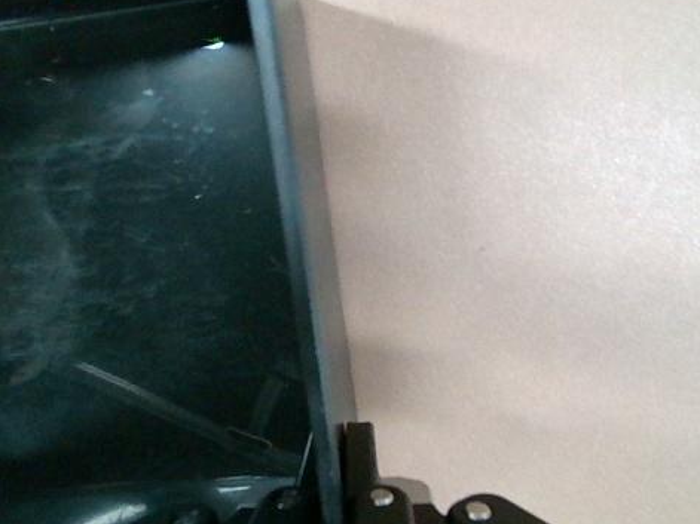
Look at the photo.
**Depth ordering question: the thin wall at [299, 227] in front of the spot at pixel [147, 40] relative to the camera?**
yes

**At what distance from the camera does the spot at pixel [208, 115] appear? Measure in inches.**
It's about 7.7 in away.

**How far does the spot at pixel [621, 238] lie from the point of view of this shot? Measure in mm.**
I'd estimate 189 mm.

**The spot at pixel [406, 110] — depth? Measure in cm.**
Estimated at 18.7 cm.

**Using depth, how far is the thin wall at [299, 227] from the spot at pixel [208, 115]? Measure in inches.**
Estimated: 4.2 in.

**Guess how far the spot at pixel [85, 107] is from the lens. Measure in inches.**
It's about 7.8 in away.

